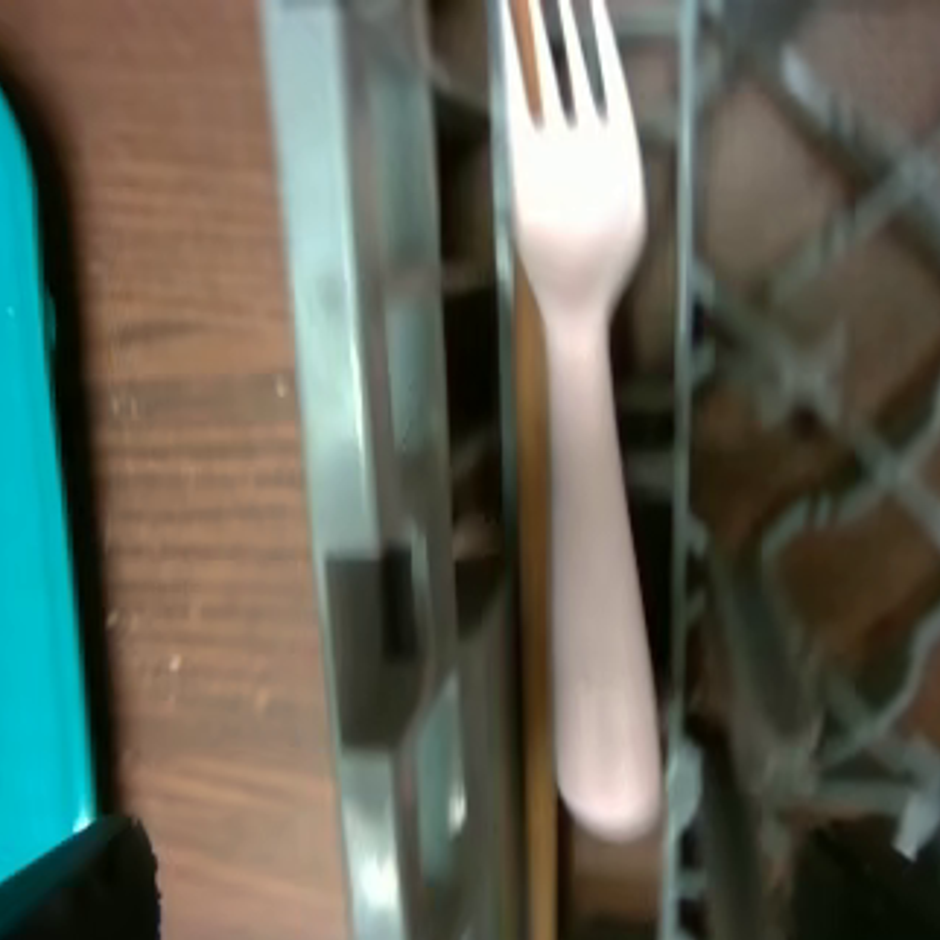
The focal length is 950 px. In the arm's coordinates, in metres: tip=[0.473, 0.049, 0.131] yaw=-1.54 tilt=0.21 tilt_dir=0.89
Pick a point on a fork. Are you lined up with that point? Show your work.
Fork: pixel (576, 170)
Where the gripper would land: (553, 556)
Gap right in the image ≈ 0.002 m
Gap up in the image ≈ 0.072 m
Image right, in the arm's axes = (cos(yaw), sin(yaw)) = (cos(-1.54), sin(-1.54)) = (0.031, -1.000)
Image up, in the arm's axes = (-sin(yaw), cos(yaw)) = (1.000, 0.031)
Move = gap right × image right + gap up × image up = 0.002 × (0.031, -1.000) + 0.072 × (1.000, 0.031) = (0.072, 0.000) m
New position = tip + move = (0.473, 0.049) + (0.072, 0.000) = (0.545, 0.049) m
Length of the move = √(0.072² + 0.000²) = 0.072 m
Lined up (within 0.02 m)? 0.072 ≥ 0.02, so no
